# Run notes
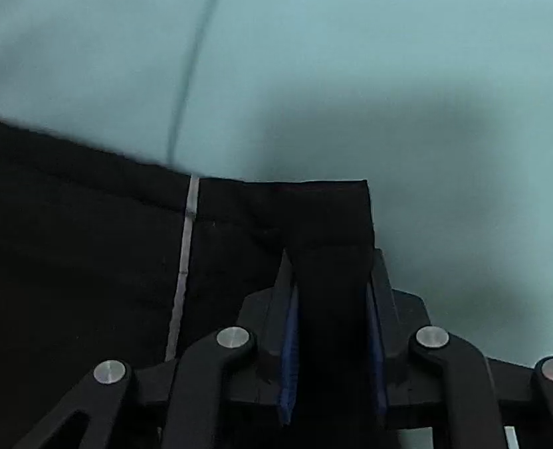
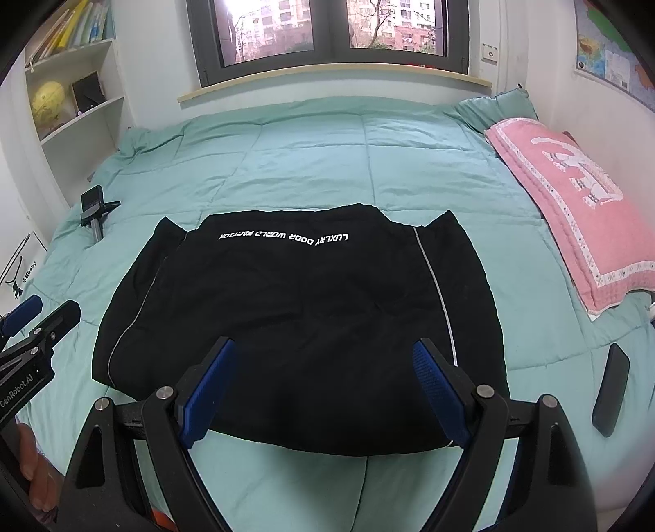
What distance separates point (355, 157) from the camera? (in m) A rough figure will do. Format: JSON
{"estimate_m": 0.66}
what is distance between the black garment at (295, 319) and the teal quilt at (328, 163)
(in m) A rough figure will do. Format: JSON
{"estimate_m": 0.52}
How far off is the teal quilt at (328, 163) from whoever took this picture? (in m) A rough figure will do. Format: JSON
{"estimate_m": 0.64}
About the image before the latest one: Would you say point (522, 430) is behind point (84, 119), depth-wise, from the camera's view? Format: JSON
{"estimate": false}
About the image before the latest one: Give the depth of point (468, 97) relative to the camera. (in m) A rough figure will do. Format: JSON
{"estimate_m": 0.15}
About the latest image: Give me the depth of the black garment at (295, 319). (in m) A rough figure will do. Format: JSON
{"estimate_m": 0.25}
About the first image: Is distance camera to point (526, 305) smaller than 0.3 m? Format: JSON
{"estimate": true}
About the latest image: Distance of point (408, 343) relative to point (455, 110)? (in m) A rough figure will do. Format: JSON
{"estimate_m": 1.01}
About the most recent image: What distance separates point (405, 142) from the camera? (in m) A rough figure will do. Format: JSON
{"estimate_m": 0.70}
